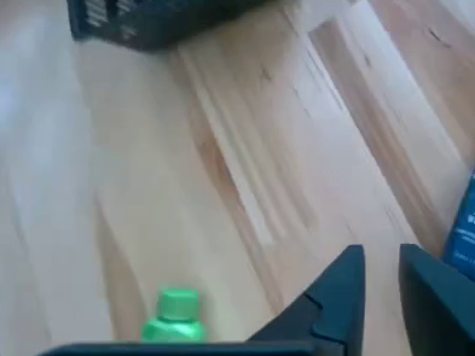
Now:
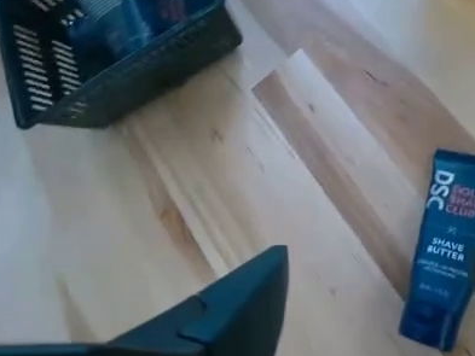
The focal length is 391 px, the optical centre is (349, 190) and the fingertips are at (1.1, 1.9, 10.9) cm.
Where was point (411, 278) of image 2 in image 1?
[446, 244]
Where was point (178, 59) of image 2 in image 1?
out of view
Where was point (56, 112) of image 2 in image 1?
[109, 30]
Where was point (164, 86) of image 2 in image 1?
[217, 18]
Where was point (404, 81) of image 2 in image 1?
[468, 46]
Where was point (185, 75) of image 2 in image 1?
[239, 10]
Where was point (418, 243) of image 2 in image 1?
[459, 211]
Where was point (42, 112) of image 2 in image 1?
[96, 28]
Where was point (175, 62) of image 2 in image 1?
out of view
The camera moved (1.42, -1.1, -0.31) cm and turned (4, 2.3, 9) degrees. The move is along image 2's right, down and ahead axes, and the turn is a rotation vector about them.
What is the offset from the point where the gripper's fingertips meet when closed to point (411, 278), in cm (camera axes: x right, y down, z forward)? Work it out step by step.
Same point in image 1: (446, 244)
Lens distortion: small
Without the rotation = (446, 244) rotated by (-4, -2.3, -9) degrees = (440, 257)
Parallax in x = 440 − 411 = 29 px
Pixels from centre = 440 − 349 = 91 px
Depth = (focal length × move right − pixels from centre × move ahead) / parallax = (391 × 1.42 − 91 × (-0.31)) / 29 = (555.22 − (-28.21)) / 29 = 583.43 / 29 = 20.1 cm
Right of the camera = (x − centre x) × depth / focal length = (411 − 349) × 20.1 / 391 = 3.2 cm
Down from the camera = (y − centre y) × depth / focal length = (278 − 190) × 20.1 / 391 = 4.5 cm
Offset = (right, down, depth) − fingertips = (3.2, 4.5, 20.1) − (1.1, 1.9, 10.9) = (2.1, 2.6, 9.2) cm
Between the fingers? no
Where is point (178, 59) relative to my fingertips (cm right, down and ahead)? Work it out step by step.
Same point in image 1: out of view, so can't triangulate
Estimated depth ≈ 25.4 cm
Right of the camera ≈ -11.3 cm
Down from the camera ≈ -8.6 cm
Offset = (right, down, depth) − fingertips = (-11.3, -8.6, 25.4) − (1.1, 1.9, 10.9) = (-12.4, -10.5, 14.5) cm
Between the fingers? no
